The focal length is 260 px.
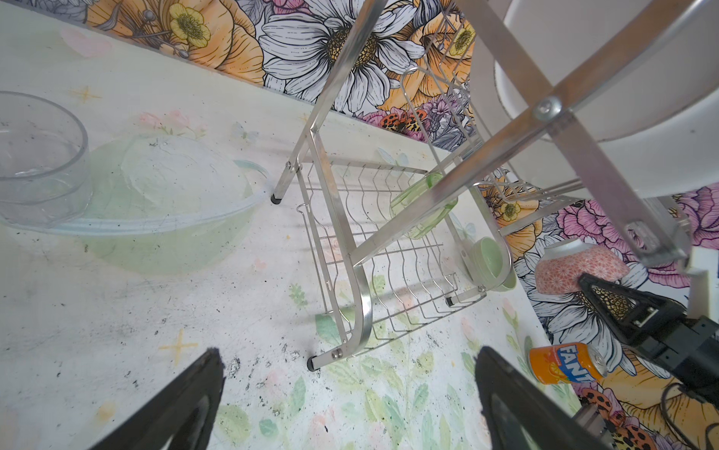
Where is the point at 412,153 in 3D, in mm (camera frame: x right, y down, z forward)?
(145, -189, 722)

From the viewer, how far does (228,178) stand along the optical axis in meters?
0.375

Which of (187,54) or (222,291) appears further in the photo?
(187,54)

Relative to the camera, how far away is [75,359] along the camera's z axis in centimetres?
21.9

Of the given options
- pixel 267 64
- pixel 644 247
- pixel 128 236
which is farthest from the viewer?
pixel 267 64

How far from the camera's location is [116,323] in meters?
0.242

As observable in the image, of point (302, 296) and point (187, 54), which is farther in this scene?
point (187, 54)

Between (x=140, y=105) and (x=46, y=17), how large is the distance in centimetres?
16.3

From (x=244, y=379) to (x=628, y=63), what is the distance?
1.185 feet

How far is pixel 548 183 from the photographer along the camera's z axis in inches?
7.61

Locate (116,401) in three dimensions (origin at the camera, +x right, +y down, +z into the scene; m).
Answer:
(-0.213, 0.144, 0.222)

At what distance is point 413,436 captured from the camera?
14.27 inches

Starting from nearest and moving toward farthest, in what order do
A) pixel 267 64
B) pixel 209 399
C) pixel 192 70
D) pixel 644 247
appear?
1. pixel 209 399
2. pixel 644 247
3. pixel 192 70
4. pixel 267 64

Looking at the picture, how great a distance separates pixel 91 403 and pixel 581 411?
87.3 cm

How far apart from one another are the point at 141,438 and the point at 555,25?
28.6 cm

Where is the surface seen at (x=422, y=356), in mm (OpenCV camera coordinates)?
(102, 200, 431)

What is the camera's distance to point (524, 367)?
568 mm

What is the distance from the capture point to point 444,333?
483 millimetres

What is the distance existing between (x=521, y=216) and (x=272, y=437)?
82.6 centimetres

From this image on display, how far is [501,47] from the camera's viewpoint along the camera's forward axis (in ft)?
0.461

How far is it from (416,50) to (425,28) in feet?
0.140

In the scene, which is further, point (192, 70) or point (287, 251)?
point (192, 70)

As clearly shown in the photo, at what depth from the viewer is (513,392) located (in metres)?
0.081
